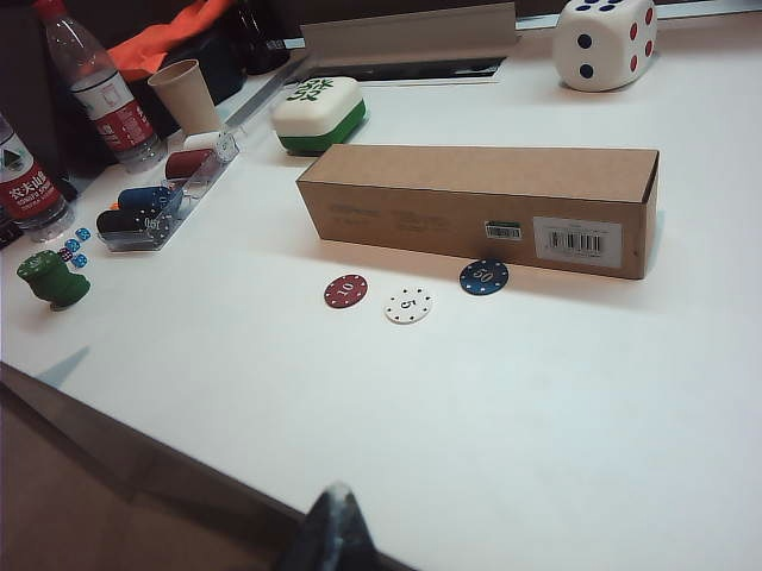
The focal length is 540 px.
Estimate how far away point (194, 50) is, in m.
0.827
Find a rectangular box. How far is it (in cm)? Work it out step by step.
Location: (475, 206)
Edge pixels: (476, 256), (479, 146)
Size in pixels = √((479 - 476)² + (256 - 146)²) = 110 px
Physical size ≈ 9.0 cm
Depth = focal length · physical size / size in pixels = 540 · 9.0 / 110 = 44.2 cm
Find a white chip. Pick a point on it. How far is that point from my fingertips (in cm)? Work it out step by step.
Where the fingertips would meet: at (337, 494), depth ≈ 9.6 cm
White chip: at (407, 306), depth ≈ 42.8 cm
Forward = object depth - fingertip depth = 42.8 - 9.6 = 33.2 cm
Right of the fingertips ≈ 2.5 cm
Down from the fingertips ≈ -1.9 cm
Distance = √(forward² + right² + down²) = √(33.2² + 2.5² + (-1.9)²) = 33.3 cm
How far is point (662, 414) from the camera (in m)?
0.312
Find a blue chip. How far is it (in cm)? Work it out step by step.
Location: (483, 276)
Edge pixels: (459, 280), (508, 274)
Size in pixels = √((508 - 459)² + (280 - 274)²) = 49 px
Physical size ≈ 3.9 cm
Depth = focal length · physical size / size in pixels = 540 · 3.9 / 49 = 43.0 cm
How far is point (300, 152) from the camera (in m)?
0.674
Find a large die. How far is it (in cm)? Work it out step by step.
Location: (604, 42)
Edge pixels: (553, 46), (655, 46)
Size in pixels = 655 - 553 = 102 px
Physical size ≈ 10.7 cm
Depth = focal length · physical size / size in pixels = 540 · 10.7 / 102 = 56.6 cm
